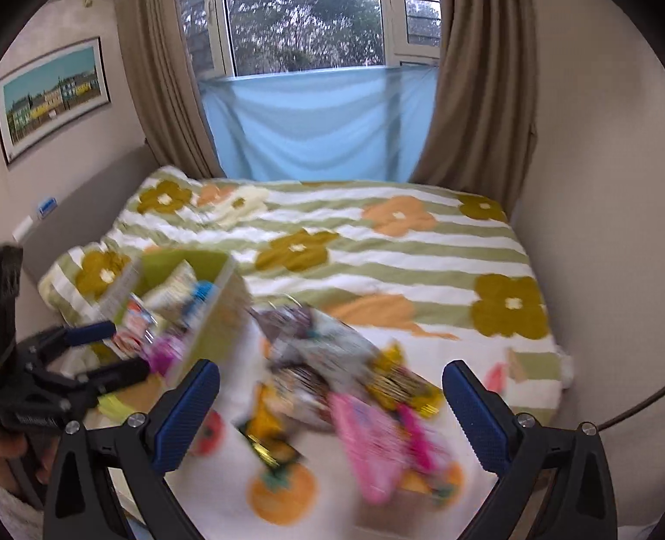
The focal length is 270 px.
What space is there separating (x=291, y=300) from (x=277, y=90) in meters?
1.184

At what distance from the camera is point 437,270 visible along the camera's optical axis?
75.8cm

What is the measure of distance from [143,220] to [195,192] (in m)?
0.323

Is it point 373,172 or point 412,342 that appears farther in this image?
point 373,172

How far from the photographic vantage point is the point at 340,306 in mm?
684

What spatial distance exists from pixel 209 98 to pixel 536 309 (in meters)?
1.843

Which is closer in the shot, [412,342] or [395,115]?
[412,342]

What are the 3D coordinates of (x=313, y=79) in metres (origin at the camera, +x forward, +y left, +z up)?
(1.127, 0.093, 1.003)

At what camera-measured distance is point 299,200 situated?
1.118m

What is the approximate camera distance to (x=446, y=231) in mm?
903

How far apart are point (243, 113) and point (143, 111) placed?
0.651m

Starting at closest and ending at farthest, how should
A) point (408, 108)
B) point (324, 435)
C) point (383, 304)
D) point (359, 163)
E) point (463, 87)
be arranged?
1. point (324, 435)
2. point (383, 304)
3. point (463, 87)
4. point (408, 108)
5. point (359, 163)

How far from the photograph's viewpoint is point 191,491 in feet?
0.746

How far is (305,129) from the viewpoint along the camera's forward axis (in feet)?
4.373

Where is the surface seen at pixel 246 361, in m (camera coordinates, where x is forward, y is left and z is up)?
(0.386, 0.137, -0.144)

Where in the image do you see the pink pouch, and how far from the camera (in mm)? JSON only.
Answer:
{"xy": [372, 442], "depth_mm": 212}

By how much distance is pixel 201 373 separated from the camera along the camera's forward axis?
93 mm

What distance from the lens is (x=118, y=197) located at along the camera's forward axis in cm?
103.5
